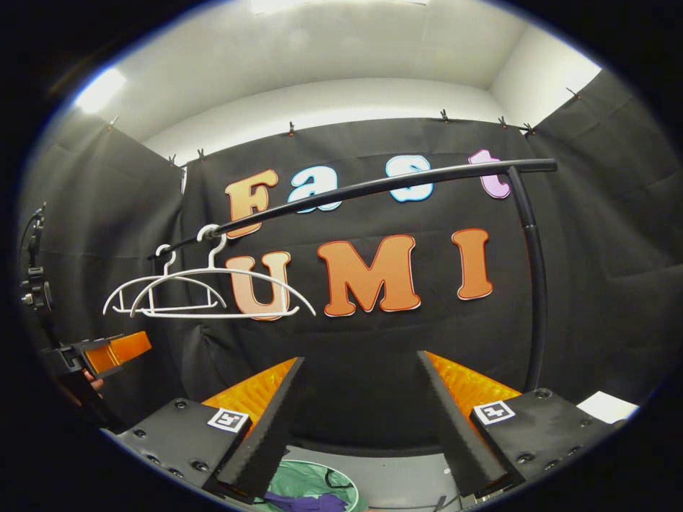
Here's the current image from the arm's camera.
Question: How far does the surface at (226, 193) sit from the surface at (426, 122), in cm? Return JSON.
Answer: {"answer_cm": 110.1}

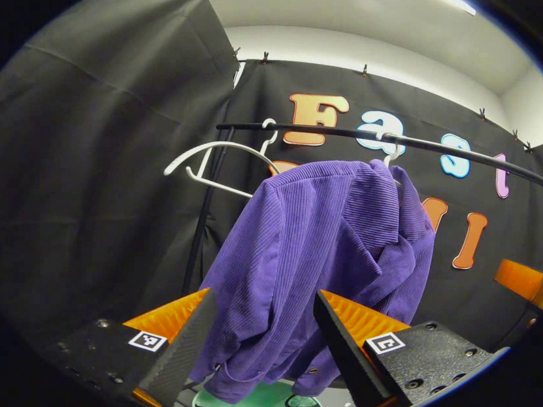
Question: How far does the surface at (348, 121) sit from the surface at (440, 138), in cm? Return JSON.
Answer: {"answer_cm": 51.3}

